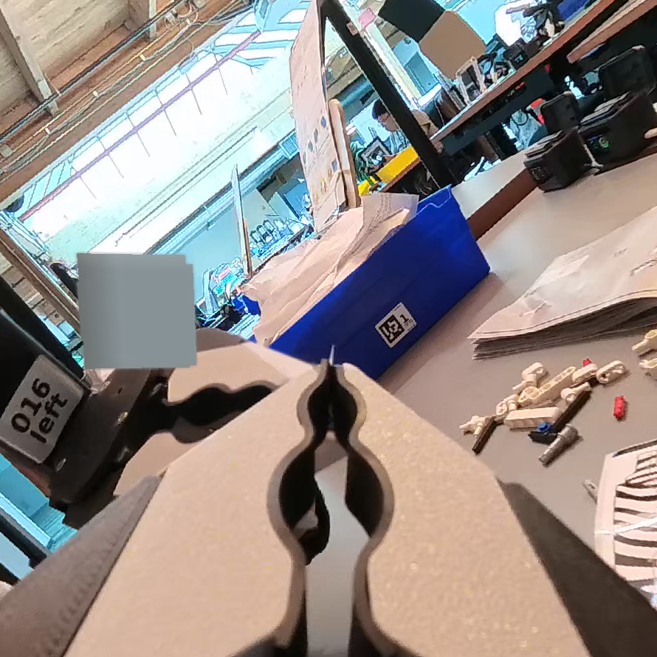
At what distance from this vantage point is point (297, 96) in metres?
1.535

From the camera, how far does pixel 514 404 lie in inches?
14.40

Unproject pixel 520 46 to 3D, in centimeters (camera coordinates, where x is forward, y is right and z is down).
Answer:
(258.5, 76.9, -108.8)

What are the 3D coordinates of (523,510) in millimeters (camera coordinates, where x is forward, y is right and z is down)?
(86, 29, 28)

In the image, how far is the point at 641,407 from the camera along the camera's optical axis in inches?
11.32

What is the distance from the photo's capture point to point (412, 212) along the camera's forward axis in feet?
2.311

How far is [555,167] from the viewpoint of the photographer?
76.2cm

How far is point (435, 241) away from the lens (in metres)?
0.645

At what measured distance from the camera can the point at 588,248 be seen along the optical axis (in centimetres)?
49.5

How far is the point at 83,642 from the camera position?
0.211 feet

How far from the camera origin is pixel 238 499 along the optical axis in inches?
3.45
